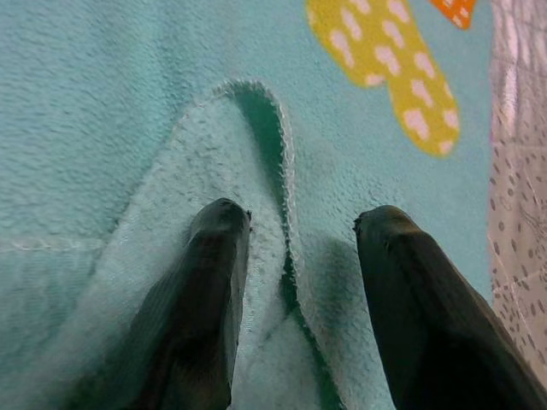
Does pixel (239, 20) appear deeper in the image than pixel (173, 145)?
Yes.
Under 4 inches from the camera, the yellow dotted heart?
No.
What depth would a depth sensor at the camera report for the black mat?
I can't answer that: there isn't a black mat in the photo.
